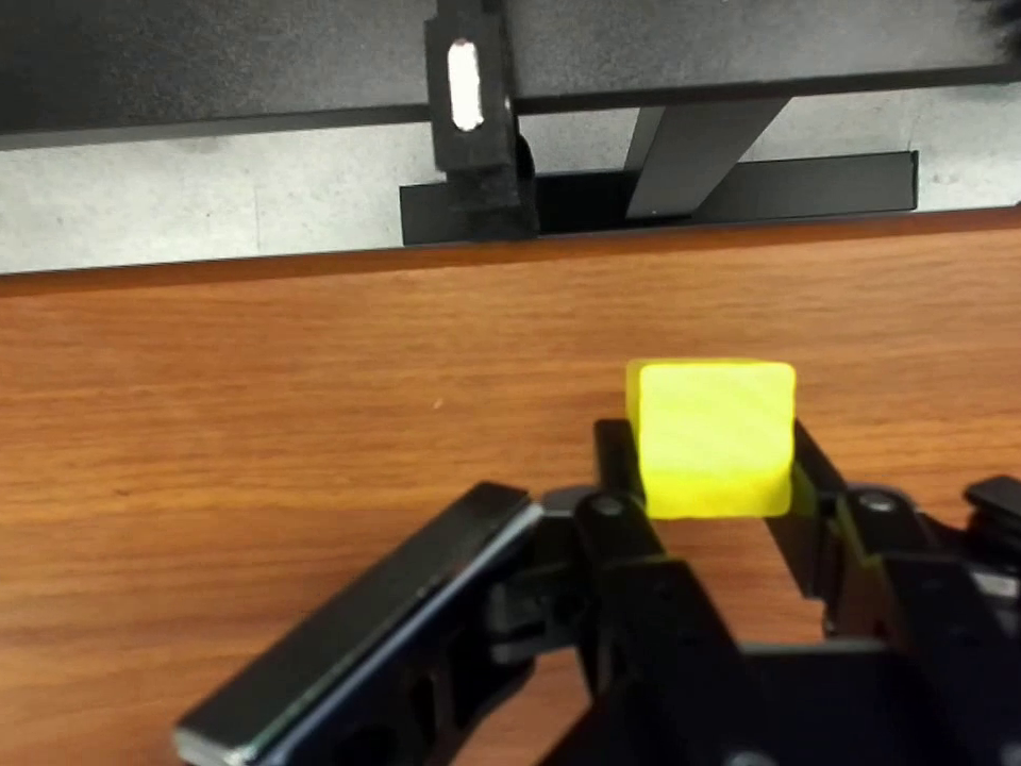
the yellow cube at pixel (709, 405) physical width	1.2 inches
measured depth of the yellow cube at pixel (709, 405)	6.2 inches
